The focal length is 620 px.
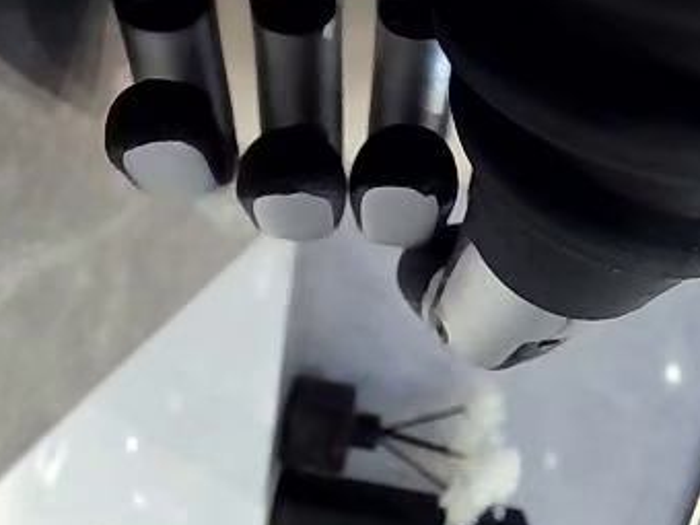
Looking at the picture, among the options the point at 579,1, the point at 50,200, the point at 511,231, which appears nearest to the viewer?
the point at 579,1

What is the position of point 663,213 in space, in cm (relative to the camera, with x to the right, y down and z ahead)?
(3.4, -0.5, 6.9)

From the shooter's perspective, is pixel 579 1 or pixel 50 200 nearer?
pixel 579 1

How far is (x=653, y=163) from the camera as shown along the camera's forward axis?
0.196 feet

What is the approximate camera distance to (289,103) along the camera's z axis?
107mm

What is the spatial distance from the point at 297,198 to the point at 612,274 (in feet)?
0.161

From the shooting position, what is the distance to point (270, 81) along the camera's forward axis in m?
0.105

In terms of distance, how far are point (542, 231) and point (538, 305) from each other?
0.026m

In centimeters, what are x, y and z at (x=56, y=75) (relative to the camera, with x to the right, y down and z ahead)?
(-5.3, -3.4, 11.3)

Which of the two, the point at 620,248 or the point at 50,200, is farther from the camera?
the point at 50,200

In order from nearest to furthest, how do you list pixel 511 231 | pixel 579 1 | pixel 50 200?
pixel 579 1 < pixel 511 231 < pixel 50 200

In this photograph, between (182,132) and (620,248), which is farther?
(182,132)

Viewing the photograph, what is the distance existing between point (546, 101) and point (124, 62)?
10.1cm

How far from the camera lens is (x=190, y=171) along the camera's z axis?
0.330 feet

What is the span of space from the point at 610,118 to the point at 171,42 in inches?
2.59

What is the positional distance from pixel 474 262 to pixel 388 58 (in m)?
0.036

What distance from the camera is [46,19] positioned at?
0.352ft

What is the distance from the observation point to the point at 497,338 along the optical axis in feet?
0.378

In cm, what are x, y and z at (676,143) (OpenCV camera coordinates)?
(2.9, -1.1, 5.7)

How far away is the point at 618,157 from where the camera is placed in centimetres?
6.1

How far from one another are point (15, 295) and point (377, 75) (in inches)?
3.01

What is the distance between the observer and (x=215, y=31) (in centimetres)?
10.0

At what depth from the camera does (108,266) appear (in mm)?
143
